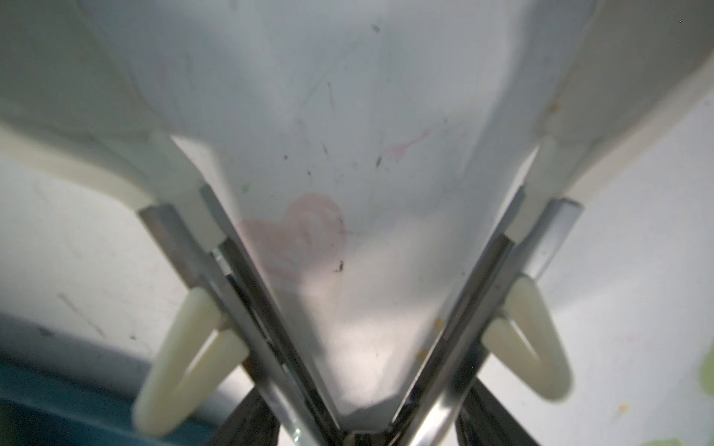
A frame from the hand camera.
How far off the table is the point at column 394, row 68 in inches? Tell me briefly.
It's 0.0 inches up.
